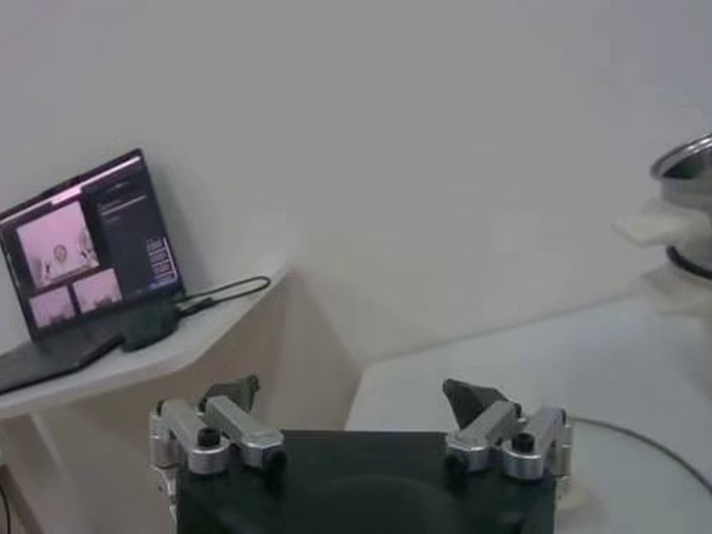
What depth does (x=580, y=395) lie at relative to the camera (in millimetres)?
529

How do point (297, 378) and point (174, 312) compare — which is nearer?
point (174, 312)

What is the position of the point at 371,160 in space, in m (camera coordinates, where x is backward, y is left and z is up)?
(-0.715, -0.023, 0.159)

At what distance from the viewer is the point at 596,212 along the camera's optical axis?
677mm

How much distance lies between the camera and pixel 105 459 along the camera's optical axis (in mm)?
948

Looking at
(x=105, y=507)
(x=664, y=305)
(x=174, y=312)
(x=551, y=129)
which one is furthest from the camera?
(x=105, y=507)

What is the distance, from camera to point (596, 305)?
701 mm

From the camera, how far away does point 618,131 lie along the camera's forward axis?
0.65m

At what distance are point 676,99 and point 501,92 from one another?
218mm

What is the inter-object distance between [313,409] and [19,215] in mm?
641

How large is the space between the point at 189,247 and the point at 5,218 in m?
0.37

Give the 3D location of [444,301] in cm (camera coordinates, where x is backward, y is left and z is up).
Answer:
(-74.3, -13.5, -5.3)

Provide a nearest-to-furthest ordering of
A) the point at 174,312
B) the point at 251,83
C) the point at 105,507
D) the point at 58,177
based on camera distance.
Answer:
1. the point at 174,312
2. the point at 251,83
3. the point at 58,177
4. the point at 105,507

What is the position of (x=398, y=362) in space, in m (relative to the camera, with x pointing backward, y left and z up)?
(-0.752, -0.065, -0.149)

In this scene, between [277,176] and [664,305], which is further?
[277,176]

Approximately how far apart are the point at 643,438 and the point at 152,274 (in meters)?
0.71

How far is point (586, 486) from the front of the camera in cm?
41.2

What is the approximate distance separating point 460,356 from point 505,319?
94 millimetres

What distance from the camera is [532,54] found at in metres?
0.65

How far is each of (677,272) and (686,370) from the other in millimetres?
171

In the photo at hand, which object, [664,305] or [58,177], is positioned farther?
[58,177]

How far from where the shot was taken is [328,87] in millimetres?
702

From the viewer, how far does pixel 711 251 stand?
1.166ft
